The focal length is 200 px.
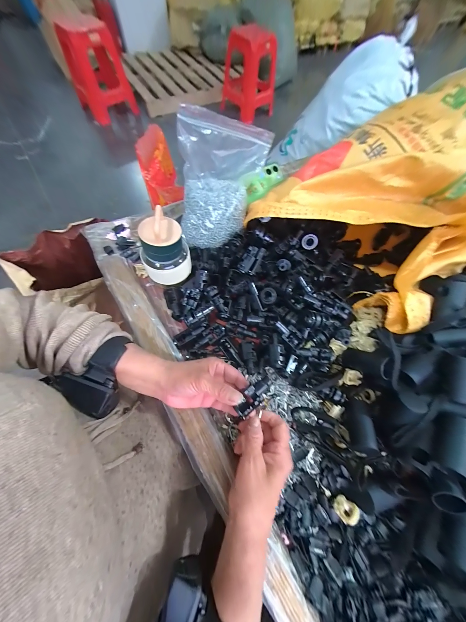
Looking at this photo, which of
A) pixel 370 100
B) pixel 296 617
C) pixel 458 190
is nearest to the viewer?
pixel 296 617

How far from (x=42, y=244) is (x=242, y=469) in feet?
2.41

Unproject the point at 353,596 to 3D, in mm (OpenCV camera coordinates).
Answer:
(137, 322, 228)

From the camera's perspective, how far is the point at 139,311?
343 millimetres

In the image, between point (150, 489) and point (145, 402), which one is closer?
point (150, 489)

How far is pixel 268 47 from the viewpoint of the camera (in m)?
1.54

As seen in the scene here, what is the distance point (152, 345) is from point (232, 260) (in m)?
0.20

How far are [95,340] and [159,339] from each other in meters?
0.10

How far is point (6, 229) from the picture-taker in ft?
4.31

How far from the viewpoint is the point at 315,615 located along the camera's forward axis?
0.22 meters

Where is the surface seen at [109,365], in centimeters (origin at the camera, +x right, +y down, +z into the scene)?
(-15.2, 6.7, 24.9)

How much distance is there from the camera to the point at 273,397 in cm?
31.7

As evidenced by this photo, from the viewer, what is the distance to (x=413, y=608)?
21.8cm

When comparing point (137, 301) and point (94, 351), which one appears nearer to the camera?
point (94, 351)

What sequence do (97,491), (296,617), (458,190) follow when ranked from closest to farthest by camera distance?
(97,491), (296,617), (458,190)

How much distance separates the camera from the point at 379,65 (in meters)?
0.67

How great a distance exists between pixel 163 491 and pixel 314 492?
0.19 m

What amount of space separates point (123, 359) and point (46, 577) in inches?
6.52

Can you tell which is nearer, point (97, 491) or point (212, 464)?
point (97, 491)

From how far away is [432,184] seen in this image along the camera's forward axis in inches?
10.88

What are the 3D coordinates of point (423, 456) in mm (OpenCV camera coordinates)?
(232, 176, 245)

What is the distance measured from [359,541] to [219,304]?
1.177 feet

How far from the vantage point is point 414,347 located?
0.945ft
